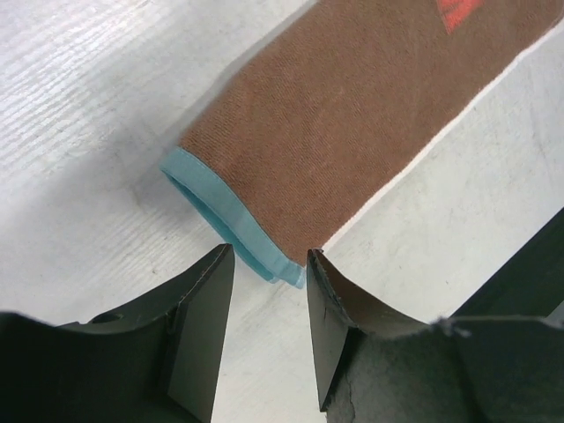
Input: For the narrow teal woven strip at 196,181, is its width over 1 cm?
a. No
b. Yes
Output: b
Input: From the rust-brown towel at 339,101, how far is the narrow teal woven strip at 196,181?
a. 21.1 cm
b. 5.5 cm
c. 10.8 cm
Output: c
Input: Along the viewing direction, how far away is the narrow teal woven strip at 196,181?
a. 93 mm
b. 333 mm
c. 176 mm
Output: c
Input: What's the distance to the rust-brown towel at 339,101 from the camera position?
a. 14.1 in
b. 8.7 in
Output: b
